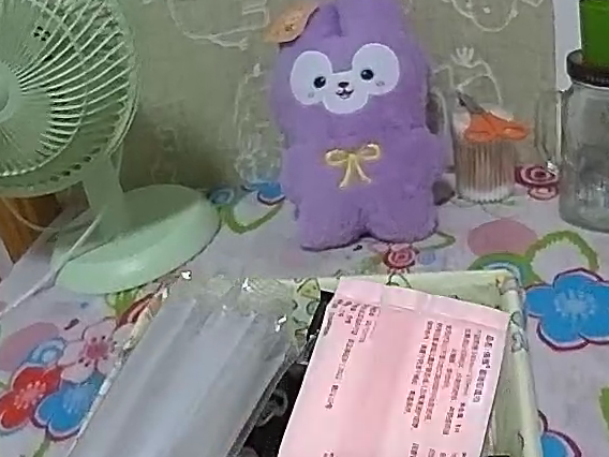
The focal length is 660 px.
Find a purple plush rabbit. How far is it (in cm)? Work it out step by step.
Position in the image: (362, 162)
Edge pixels: (280, 128), (425, 109)
Size in the image = √((425 − 280)² + (128 − 109)²) = 146 px
True size ≈ 12.2 cm
Distance = focal length × true size ÷ size in the image = 660 × 12.2 ÷ 146 = 55.2 cm
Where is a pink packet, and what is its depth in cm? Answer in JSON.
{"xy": [381, 447], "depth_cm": 12.2}
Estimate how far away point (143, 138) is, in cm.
66.1
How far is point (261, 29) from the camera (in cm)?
58.3
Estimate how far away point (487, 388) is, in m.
0.129
